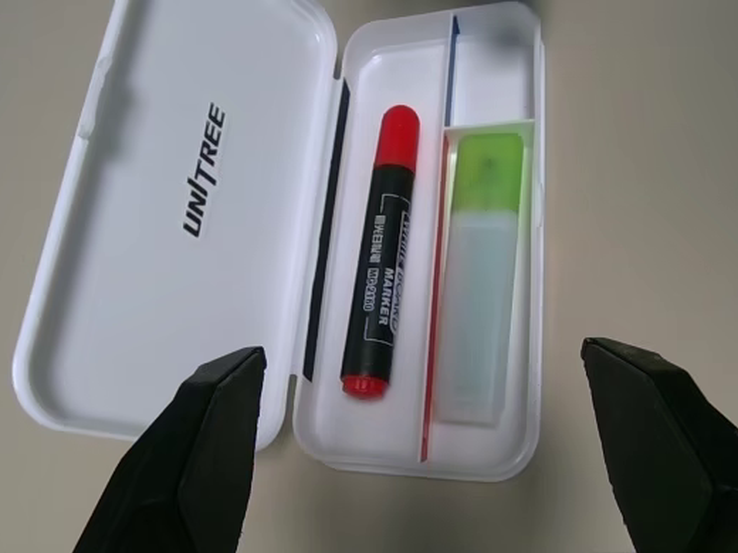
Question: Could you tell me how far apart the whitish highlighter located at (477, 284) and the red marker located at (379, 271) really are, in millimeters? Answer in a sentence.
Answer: The Euclidean distance from the whitish highlighter located at (477, 284) to the red marker located at (379, 271) measures 37 mm.

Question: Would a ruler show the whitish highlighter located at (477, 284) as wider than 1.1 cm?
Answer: yes

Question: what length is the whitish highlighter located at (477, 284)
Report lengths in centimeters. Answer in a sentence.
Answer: End to end, the whitish highlighter located at (477, 284) spans about 11.3 cm.

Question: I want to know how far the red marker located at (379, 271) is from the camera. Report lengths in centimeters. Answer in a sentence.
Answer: Looking through the camera, the red marker located at (379, 271) is about 21.0 cm away.

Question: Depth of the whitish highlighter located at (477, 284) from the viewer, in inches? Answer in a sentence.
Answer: The distance from the camera to the whitish highlighter located at (477, 284) is 8.2 in.

